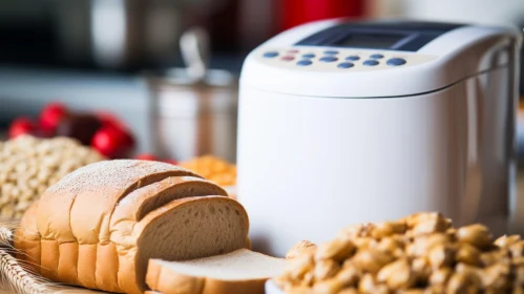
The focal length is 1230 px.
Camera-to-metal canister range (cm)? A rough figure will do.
The camera is 173 cm from the metal canister.
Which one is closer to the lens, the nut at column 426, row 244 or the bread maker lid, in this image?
The nut is nearer the lens.
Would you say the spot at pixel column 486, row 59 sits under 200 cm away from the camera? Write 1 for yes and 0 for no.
1
